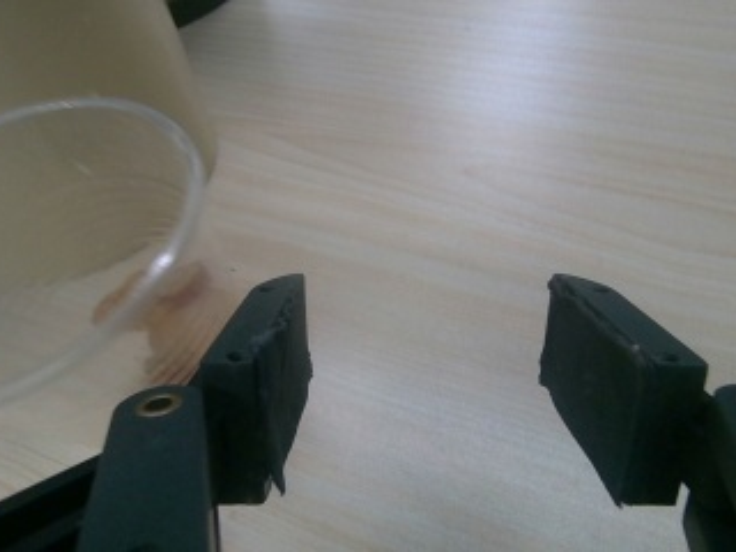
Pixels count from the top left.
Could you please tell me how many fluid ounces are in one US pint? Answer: 16 US fluid ounces
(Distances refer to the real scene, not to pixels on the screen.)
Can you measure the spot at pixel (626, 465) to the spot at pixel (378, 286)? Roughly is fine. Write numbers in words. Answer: one hundred thirty-one millimetres
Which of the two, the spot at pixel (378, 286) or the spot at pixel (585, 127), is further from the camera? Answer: the spot at pixel (585, 127)
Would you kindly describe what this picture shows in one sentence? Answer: Two dark gripper fingers are held open over a light wood-grain surface, with a clear round-rimmed container on the left and a beige rounded object behind it.
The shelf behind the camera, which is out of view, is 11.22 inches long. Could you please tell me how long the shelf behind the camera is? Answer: The shelf is 11.22 inches long.
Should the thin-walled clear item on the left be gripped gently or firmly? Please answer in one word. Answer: Gently
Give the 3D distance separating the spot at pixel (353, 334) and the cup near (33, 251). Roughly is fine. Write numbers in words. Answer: one hundred twenty-eight millimetres
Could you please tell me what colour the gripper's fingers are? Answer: Black or very dark grey
